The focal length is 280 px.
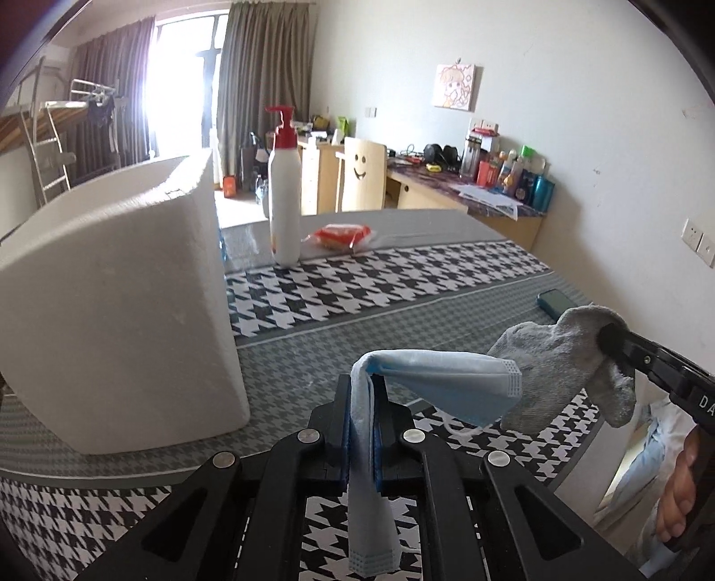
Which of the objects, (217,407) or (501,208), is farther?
(501,208)

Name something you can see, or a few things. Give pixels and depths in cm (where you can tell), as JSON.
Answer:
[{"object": "light blue face mask", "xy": [447, 380], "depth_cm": 10.0}, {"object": "houndstooth tablecloth", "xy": [358, 286], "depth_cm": 32.1}, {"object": "red snack packet", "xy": [342, 235], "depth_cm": 37.3}, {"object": "white foam box", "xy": [116, 295]}]

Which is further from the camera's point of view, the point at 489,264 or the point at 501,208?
the point at 501,208

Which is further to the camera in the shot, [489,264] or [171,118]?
[171,118]

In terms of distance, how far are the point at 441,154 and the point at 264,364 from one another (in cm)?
132.4

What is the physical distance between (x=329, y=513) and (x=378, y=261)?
310 mm

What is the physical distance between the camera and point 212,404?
0.14 meters

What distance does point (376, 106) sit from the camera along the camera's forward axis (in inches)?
68.47

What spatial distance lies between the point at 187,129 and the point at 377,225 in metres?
3.65

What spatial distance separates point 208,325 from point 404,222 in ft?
1.51

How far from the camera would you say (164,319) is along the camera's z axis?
0.09 metres

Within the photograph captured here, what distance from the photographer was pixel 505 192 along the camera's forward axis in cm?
97.6

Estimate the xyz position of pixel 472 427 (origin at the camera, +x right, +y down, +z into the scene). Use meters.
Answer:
(0.089, 0.091, 0.189)

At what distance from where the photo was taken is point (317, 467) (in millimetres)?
68

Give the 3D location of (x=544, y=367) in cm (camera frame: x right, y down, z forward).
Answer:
(11.1, 3.3, 13.6)

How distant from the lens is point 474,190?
89.7 cm

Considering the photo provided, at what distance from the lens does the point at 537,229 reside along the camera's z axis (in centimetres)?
98.4

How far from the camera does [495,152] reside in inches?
40.63
